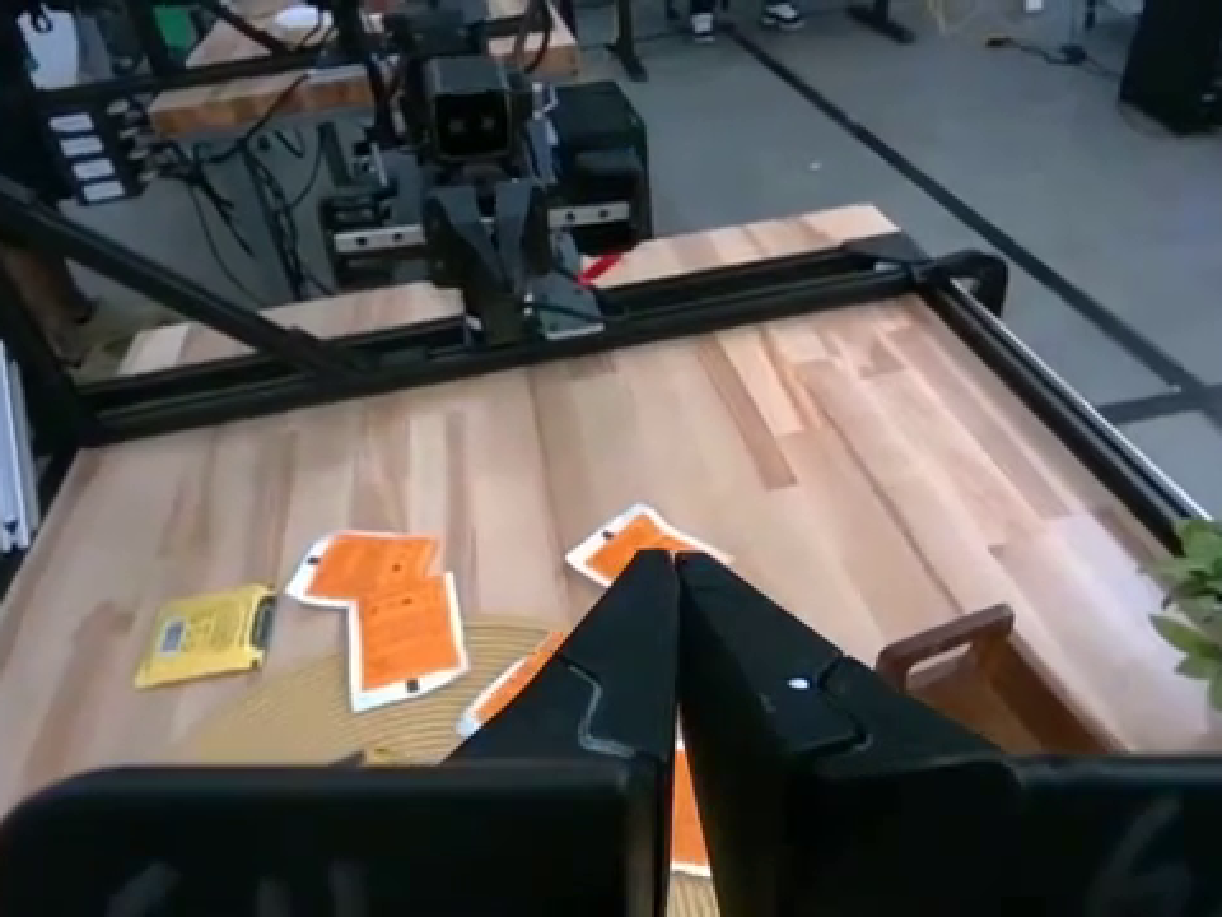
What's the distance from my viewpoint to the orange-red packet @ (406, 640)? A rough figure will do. Looks like 48 cm.
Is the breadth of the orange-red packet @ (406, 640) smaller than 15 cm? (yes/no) yes
